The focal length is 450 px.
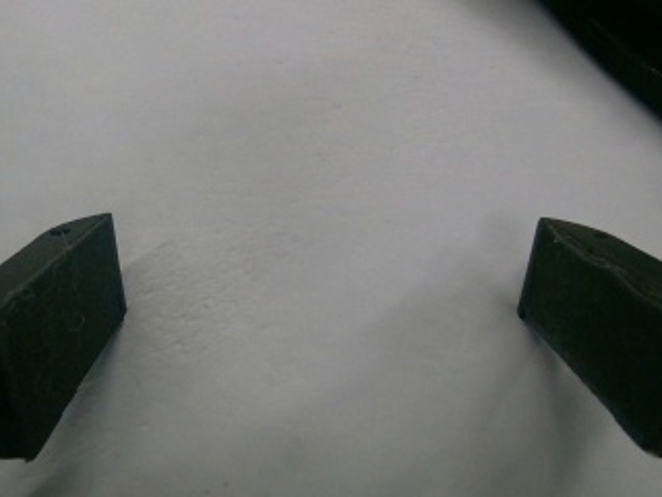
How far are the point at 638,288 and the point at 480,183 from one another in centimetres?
5.6

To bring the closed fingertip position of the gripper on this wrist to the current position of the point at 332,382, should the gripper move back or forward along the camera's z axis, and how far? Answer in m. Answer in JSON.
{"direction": "back", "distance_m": 0.020}

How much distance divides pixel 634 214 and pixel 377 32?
0.281 feet

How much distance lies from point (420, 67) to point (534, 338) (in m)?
0.08

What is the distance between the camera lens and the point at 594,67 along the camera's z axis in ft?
0.46

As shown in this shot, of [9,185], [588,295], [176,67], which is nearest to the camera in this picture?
[588,295]

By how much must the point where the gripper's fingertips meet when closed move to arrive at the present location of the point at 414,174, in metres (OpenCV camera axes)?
(0.020, -0.021, 0.004)

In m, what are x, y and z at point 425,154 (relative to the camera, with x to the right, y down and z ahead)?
(0.024, -0.024, 0.119)

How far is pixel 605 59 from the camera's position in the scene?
0.458 ft

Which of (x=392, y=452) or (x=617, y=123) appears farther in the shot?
(x=617, y=123)

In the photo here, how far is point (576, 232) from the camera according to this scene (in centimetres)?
8.2

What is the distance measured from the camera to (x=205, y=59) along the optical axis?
0.13 meters

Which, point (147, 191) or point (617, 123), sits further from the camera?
point (617, 123)

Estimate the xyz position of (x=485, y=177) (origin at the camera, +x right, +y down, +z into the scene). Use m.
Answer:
(0.039, -0.018, 0.118)

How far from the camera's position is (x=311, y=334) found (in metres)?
0.10

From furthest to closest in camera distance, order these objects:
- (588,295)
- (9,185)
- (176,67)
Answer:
(176,67)
(9,185)
(588,295)

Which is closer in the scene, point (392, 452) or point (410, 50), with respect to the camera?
point (392, 452)

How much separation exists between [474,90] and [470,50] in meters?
0.01

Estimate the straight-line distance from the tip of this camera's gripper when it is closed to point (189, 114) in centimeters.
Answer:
5.4

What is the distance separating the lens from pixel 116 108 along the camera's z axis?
11.6cm

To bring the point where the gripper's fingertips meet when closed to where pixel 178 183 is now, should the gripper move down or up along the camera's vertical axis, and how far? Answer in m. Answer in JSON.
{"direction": "up", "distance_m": 0.018}

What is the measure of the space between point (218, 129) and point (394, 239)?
0.05 metres

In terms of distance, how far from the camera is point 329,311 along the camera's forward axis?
99 millimetres

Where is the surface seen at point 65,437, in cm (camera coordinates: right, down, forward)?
(-5.2, 3.7, 8.3)

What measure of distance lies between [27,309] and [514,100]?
0.418ft

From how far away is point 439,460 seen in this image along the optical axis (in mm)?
88

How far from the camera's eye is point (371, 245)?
0.11 m
